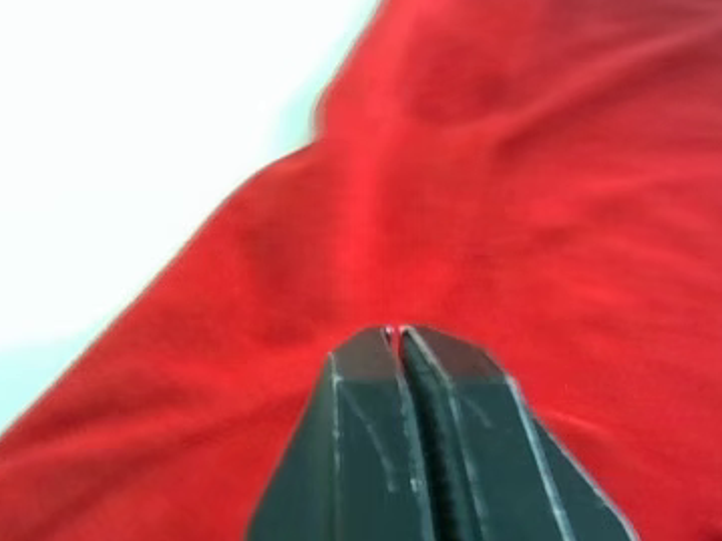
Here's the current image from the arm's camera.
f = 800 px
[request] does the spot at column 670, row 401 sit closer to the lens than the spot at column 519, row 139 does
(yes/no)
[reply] yes
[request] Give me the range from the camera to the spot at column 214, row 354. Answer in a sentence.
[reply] The camera is 139mm from the spot at column 214, row 354.
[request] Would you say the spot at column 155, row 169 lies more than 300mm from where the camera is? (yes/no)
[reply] no
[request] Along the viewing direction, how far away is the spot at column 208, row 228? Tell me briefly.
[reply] Around 173mm.
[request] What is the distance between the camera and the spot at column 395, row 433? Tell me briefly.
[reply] Looks like 67mm.
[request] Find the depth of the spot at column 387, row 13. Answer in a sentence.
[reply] That's 227mm.
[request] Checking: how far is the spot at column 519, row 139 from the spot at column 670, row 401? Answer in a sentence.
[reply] My estimate is 72mm.
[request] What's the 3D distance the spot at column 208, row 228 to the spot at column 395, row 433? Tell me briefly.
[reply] 114mm or so.
